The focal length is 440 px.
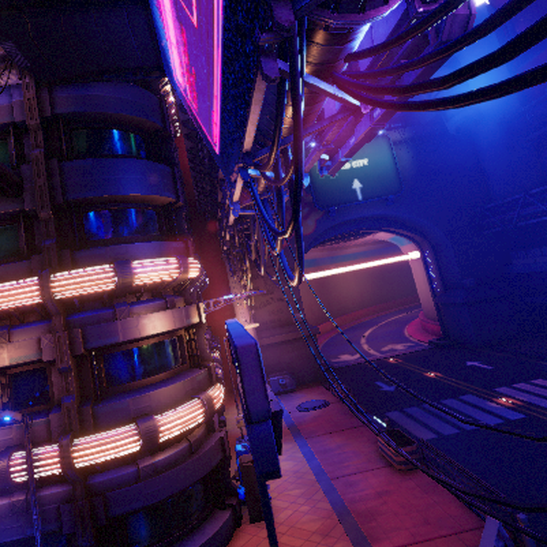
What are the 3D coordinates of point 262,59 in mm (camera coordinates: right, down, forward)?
(-146, -2762, 5300)

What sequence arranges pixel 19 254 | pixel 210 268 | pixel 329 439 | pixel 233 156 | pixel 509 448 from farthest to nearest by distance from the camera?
pixel 210 268, pixel 329 439, pixel 509 448, pixel 19 254, pixel 233 156

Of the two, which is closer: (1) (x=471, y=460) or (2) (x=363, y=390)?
(1) (x=471, y=460)

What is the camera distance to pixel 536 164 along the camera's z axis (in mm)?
36218

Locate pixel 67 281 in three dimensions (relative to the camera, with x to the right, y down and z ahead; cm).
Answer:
(-609, 21, 1240)

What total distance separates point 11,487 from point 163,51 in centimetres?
1317

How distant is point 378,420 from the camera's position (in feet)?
80.9

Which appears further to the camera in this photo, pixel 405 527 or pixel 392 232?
pixel 392 232

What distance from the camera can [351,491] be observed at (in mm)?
17604

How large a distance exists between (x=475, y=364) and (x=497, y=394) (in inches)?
283

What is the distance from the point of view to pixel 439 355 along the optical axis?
3779cm

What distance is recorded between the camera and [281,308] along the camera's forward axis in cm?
3590

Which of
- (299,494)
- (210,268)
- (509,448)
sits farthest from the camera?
(210,268)

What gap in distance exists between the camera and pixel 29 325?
12943mm

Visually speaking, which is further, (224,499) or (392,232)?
(392,232)

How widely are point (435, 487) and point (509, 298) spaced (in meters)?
25.5

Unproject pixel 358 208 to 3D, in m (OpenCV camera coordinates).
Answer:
(6.90, -5.71, 37.13)

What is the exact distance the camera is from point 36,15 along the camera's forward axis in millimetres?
9762

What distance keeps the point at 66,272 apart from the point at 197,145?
10.0 metres

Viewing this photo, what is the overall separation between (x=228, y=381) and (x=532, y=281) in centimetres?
2484

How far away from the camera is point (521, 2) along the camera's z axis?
3357mm

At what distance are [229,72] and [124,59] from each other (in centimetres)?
796

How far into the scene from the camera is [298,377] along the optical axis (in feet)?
116
